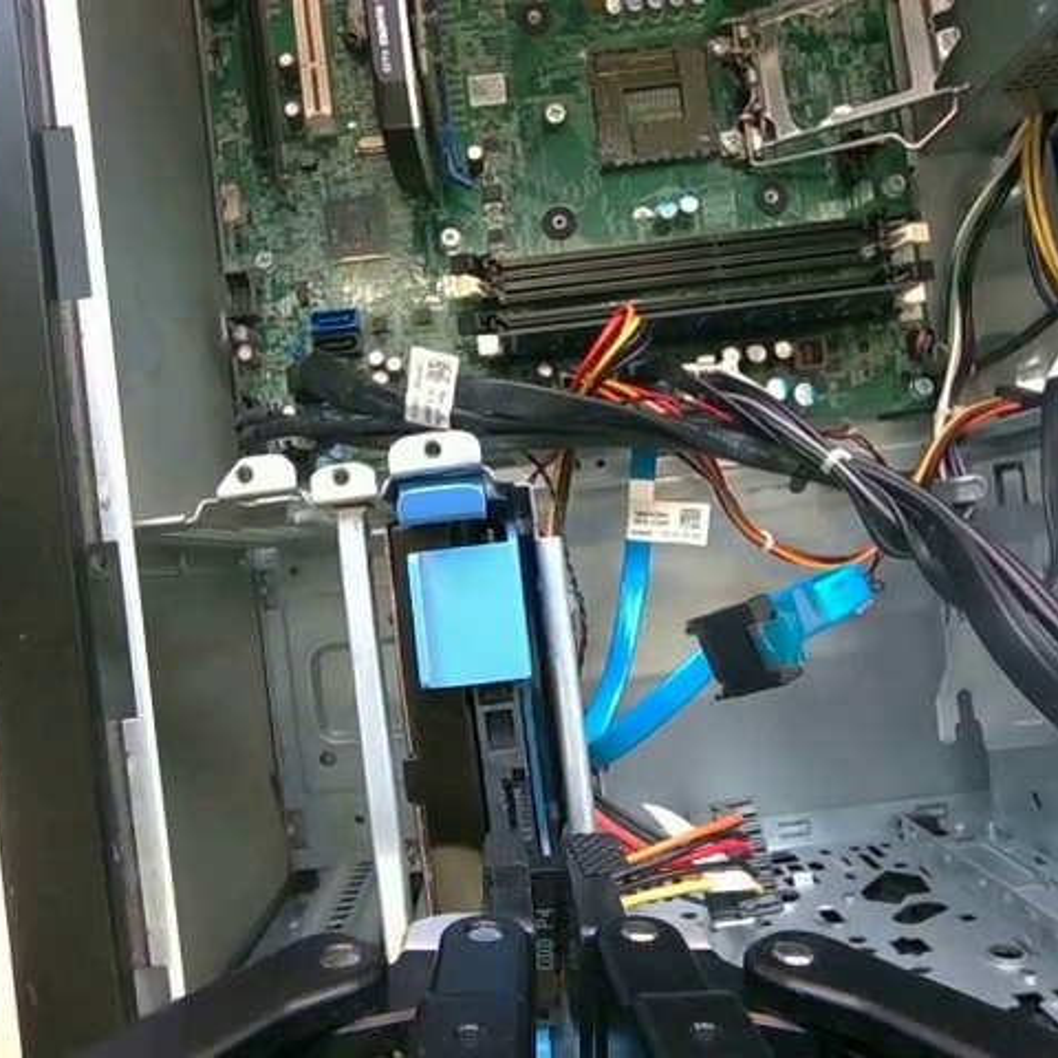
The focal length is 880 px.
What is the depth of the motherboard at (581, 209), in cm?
30.8
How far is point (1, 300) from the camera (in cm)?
15.2
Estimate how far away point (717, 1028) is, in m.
0.088
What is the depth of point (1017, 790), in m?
0.288
